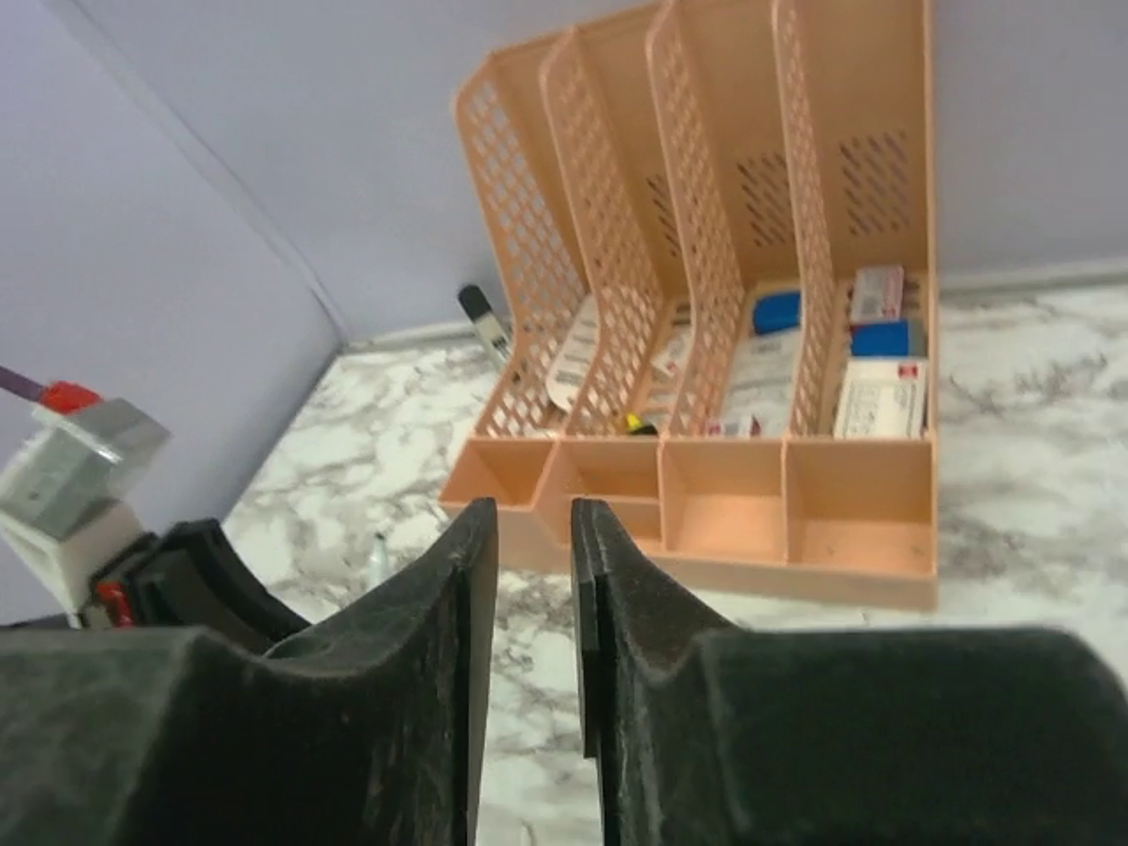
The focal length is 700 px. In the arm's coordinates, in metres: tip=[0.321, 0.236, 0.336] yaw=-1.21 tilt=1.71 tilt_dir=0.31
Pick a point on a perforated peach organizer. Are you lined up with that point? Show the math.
Perforated peach organizer: at (705, 476)
Where the gripper would land if it went straight down: below the image
Gap right in the image ≈ 0.008 m
Gap up in the image ≈ 0.232 m
Image right, in the arm's axes = (cos(yaw), sin(yaw)) = (cos(-1.21), sin(-1.21)) = (0.353, -0.936)
Image up, in the arm's axes = (-sin(yaw), cos(yaw)) = (0.936, 0.353)
Move = gap right × image right + gap up × image up = 0.008 × (0.353, -0.936) + 0.232 × (0.936, 0.353) = (0.220, 0.074) m
Goal = tip + move = (0.321, 0.236) + (0.220, 0.074) = (0.541, 0.310) m
Distance to move = √(0.220² + 0.074²) = 0.232 m
Lined up (within 0.02 m)? 0.232 ≥ 0.02, so no
